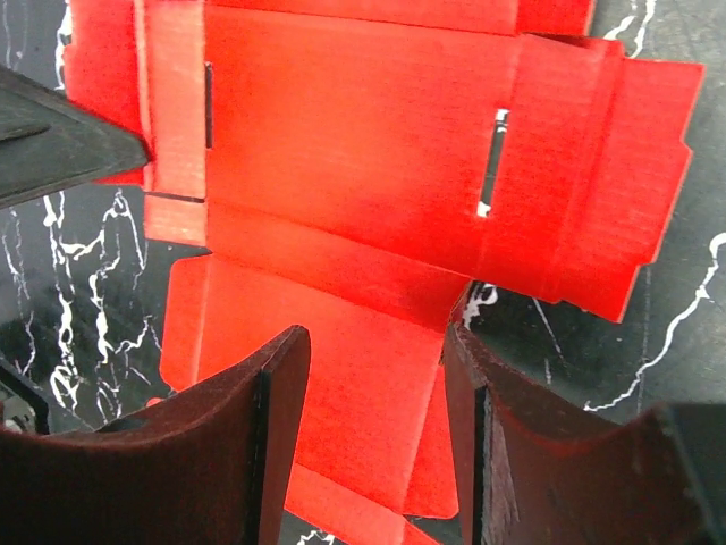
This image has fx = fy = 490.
[INFO] depth order the spot at (319, 134) vs the spot at (557, 70) - farther: spot at (319, 134)
[INFO] the spot at (142, 330) minus the spot at (328, 281) depth (cm): 7.6
[INFO] the spot at (242, 265) z distance from camera (cm): 22.3
[INFO] direct distance the spot at (242, 265)–the spot at (557, 70) (cm): 14.9
[INFO] the spot at (289, 505) camera distance (cm): 22.5
[INFO] depth to the spot at (606, 90) (cm): 13.3
[INFO] 3D dist the spot at (289, 505) to the spot at (606, 90) (cm): 20.9
